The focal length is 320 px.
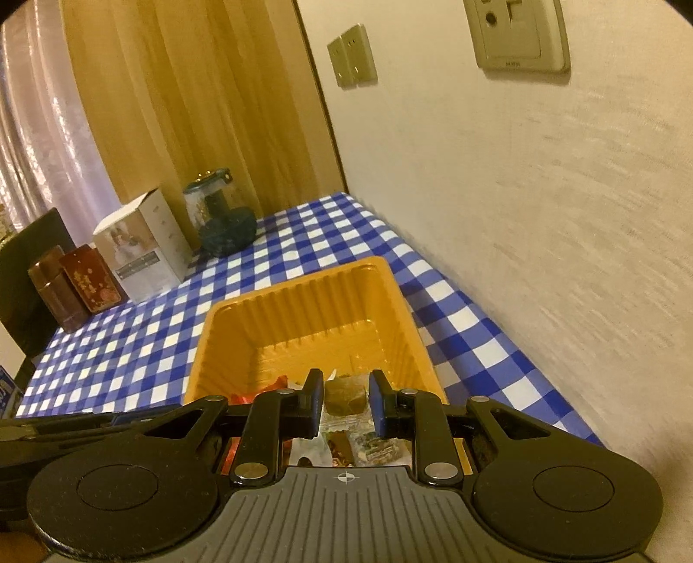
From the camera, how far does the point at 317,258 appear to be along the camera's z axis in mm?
525

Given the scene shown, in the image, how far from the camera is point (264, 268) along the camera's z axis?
1.789 ft

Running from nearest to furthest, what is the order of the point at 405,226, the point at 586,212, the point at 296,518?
the point at 296,518, the point at 586,212, the point at 405,226

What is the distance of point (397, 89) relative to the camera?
319 mm

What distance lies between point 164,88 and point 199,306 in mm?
469

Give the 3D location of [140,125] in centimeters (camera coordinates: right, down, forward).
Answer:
(-43.1, -37.1, 51.5)

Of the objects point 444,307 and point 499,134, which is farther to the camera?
point 444,307

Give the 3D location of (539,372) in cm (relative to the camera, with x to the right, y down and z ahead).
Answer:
(18.0, 6.7, 25.6)

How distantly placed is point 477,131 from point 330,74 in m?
0.42

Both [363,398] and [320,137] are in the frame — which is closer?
[363,398]

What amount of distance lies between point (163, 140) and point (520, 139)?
0.67m

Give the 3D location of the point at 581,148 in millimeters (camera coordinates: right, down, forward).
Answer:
(141, -90, 138)

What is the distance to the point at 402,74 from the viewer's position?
0.29 meters

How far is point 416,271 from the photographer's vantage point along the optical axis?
425 mm

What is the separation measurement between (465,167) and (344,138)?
408 millimetres

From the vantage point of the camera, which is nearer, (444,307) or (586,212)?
(586,212)

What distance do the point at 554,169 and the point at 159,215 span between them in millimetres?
653

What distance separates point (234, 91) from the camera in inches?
21.53

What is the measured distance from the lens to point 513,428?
75mm

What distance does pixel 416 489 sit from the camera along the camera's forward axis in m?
0.05

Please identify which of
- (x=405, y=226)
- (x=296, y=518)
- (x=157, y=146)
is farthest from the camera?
(x=157, y=146)

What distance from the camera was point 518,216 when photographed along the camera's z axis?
0.749 ft

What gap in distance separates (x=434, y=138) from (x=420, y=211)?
4.96 inches
